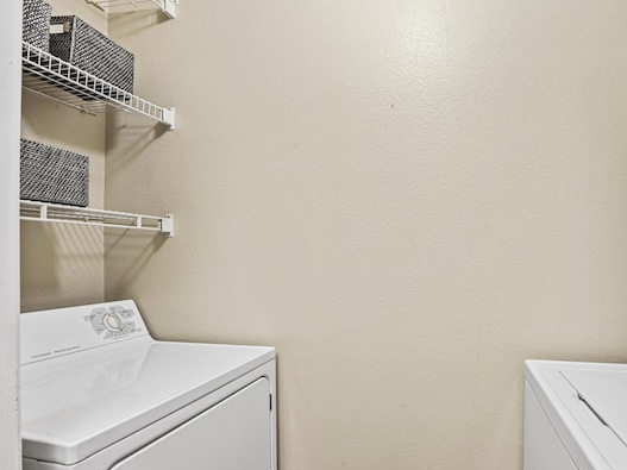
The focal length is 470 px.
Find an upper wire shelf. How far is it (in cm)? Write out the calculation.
Pixel: (82, 87)
Edges: (23, 64), (175, 123)
Span in the image = √((175 - 23)² + (123 - 64)²) = 163 px
Real span ≈ 42.6 cm
Depth = focal length · real span / span in the image = 470 · 42.6 / 163 = 122.8 cm
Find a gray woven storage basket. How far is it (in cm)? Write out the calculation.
Pixel: (92, 51)
Edges: (50, 22), (132, 79)
Span in the image = √((132 - 50)² + (79 - 22)²) = 100 px
Real span ≈ 25.5 cm
Depth = focal length · real span / span in the image = 470 · 25.5 / 100 = 119.8 cm
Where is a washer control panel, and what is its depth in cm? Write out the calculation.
Pixel: (77, 329)
Edges: (20, 339), (140, 318)
Span in the image = √((140 - 20)² + (339 - 318)²) = 122 px
Real span ≈ 31.8 cm
Depth = focal length · real span / span in the image = 470 · 31.8 / 122 = 122.5 cm
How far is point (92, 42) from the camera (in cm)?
120.5
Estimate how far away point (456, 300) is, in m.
1.303
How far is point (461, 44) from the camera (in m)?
1.298
